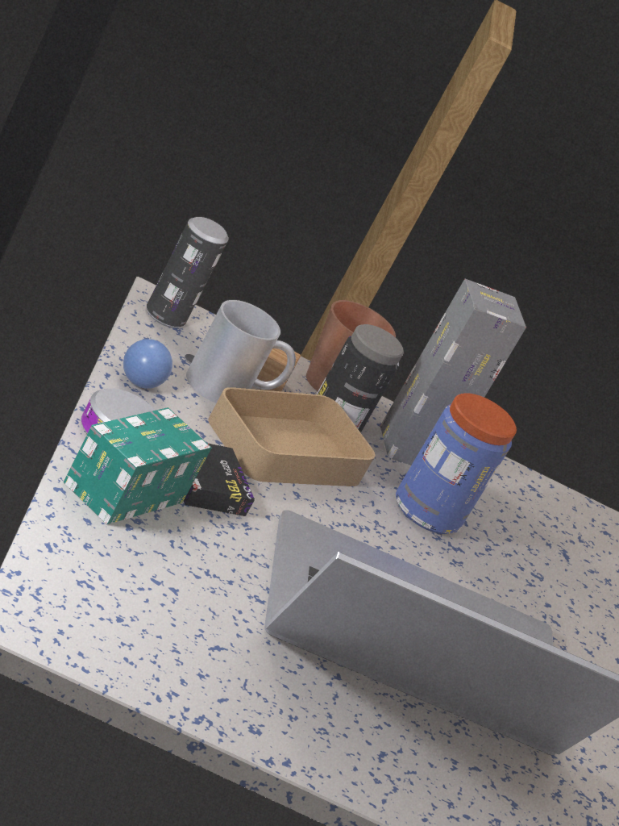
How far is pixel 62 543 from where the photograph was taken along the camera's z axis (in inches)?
87.61

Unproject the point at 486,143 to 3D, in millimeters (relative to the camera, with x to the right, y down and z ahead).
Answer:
(462, -704, 5774)

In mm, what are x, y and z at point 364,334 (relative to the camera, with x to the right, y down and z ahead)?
(66, -93, 2629)

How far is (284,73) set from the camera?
5822 mm

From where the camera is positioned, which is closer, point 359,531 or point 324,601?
point 324,601

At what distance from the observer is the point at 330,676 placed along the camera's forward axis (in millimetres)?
2248

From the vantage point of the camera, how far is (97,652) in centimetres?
210.5

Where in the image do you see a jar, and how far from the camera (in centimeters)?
(455, 464), 252.8 centimeters

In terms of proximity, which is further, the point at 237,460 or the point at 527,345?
the point at 527,345

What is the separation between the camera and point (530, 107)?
5.709m

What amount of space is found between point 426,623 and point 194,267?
68.3 centimetres

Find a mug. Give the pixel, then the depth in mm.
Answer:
(237, 352), 2561 mm

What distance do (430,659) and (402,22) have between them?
3.712m

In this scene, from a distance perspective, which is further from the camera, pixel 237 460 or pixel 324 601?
pixel 237 460

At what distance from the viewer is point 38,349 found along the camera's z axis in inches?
166.87

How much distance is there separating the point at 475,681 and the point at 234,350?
54.8 cm

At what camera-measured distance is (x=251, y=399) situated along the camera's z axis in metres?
2.583

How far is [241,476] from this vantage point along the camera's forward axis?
2.436m

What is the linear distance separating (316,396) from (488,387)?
20.6 centimetres
